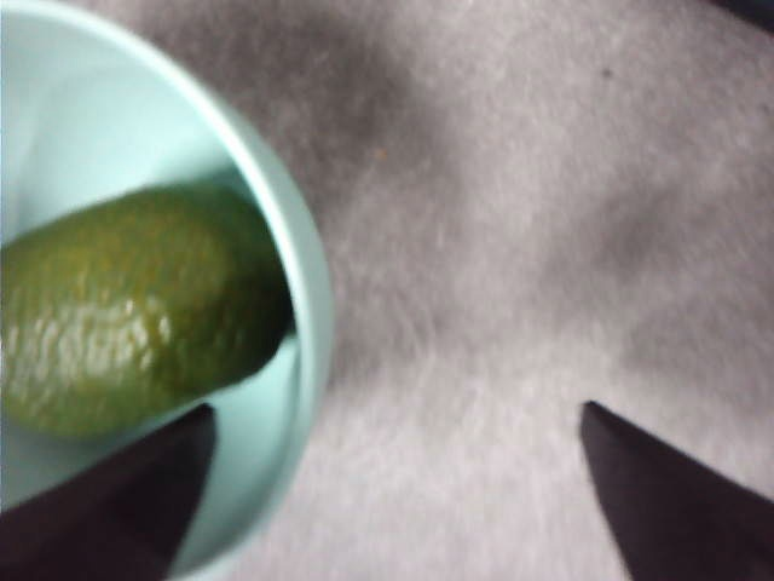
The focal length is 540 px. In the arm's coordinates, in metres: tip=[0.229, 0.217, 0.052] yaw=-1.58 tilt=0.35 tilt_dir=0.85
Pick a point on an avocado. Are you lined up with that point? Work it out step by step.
Avocado: at (146, 301)
Where the gripper would land: (426, 382)
Offset right in the image ≈ -0.039 m
Offset up in the image ≈ 0.031 m
Image right, in the arm's axes = (cos(yaw), sin(yaw)) = (cos(-1.58), sin(-1.58)) = (-0.009, -1.000)
Image up, in the arm's axes = (-sin(yaw), cos(yaw)) = (1.000, -0.009)
Move = offset right × image right + offset up × image up = -0.039 × (-0.009, -1.000) + 0.031 × (1.000, -0.009) = (0.031, 0.039) m
New position = tip + move = (0.229, 0.217) + (0.031, 0.039) = (0.260, 0.256) m
Distance to move = √(0.031² + 0.039²) = 0.050 m
Lined up (within 0.02 m)? 0.050 ≥ 0.02, so no
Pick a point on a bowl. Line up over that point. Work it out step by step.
Bowl: at (105, 120)
Where the gripper would land: (426, 382)
Offset right in the image ≈ -0.071 m
Offset up in the image ≈ 0.066 m
Image right, in the arm's axes = (cos(yaw), sin(yaw)) = (cos(-1.58), sin(-1.58)) = (-0.009, -1.000)
Image up, in the arm's axes = (-sin(yaw), cos(yaw)) = (1.000, -0.009)
Move = offset right × image right + offset up × image up = -0.071 × (-0.009, -1.000) + 0.066 × (1.000, -0.009) = (0.067, 0.070) m
New position = tip + move = (0.229, 0.217) + (0.067, 0.070) = (0.296, 0.287) m
Distance to move = √(0.067² + 0.070²) = 0.097 m
Lined up before moving (within 0.02 m)? 0.097 ≥ 0.02, so no
